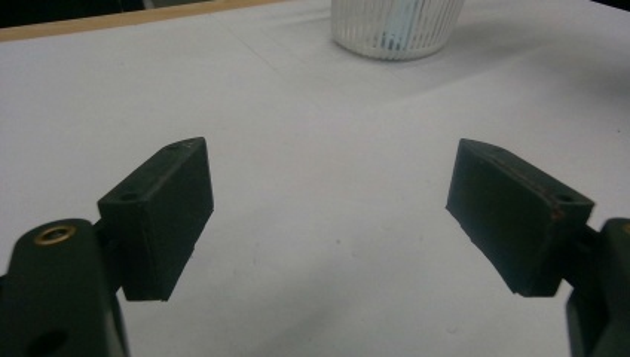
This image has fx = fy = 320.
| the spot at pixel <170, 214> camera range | 8.0 cm. |
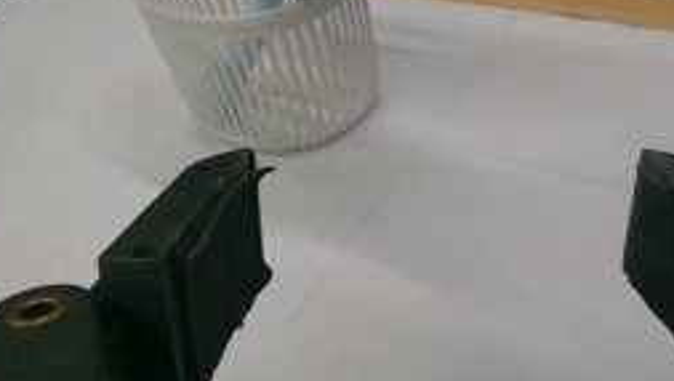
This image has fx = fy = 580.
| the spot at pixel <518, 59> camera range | 36.3 cm. |
